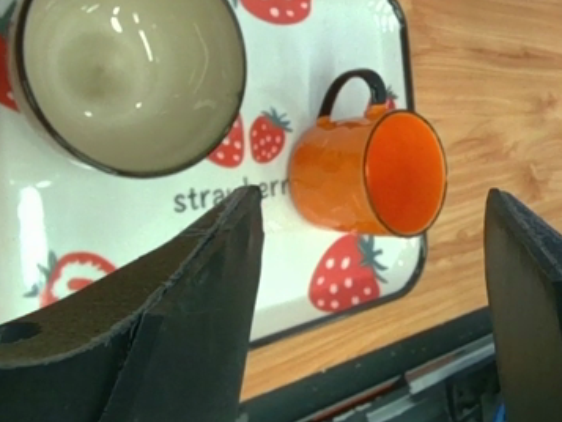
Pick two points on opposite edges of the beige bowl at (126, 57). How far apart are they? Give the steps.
True span ≈ 12.9 cm
Edges: (22, 2), (237, 110)
Span in the image = sqrt((237 - 22)^2 + (110 - 2)^2) = 241 px
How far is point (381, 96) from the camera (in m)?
0.482
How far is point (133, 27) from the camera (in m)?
0.407
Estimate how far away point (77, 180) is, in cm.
39.7
